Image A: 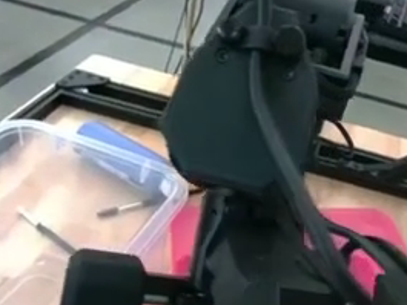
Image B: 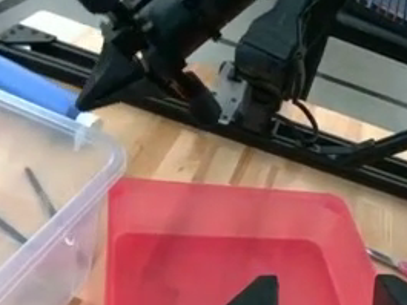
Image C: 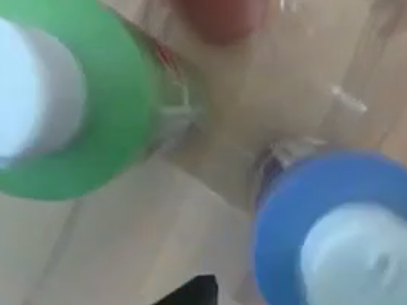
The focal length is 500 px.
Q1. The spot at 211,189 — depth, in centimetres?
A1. It's roughly 25.5 cm from the lens.

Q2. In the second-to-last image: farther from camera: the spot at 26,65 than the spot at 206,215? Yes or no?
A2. Yes.

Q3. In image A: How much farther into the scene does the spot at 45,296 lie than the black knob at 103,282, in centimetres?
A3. The spot at 45,296 is 25.1 cm farther back.

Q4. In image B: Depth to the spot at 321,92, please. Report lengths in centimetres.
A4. It's roughly 275.6 cm from the lens.

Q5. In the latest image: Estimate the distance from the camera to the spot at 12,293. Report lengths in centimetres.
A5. About 26.9 cm from the camera.

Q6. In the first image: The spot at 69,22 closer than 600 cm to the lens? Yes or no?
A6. Yes.

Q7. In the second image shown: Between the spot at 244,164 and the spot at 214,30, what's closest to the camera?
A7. That's the spot at 214,30.

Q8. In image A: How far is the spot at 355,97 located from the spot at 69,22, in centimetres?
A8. Estimated: 179.4 cm.

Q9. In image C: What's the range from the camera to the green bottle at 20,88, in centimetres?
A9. About 8.9 cm from the camera.

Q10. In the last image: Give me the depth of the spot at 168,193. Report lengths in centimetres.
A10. The spot at 168,193 sits about 25.8 cm away.

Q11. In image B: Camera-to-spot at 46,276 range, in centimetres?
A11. About 38.2 cm.

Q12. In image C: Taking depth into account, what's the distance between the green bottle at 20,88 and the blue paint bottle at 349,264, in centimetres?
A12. Looks like 6.5 cm.

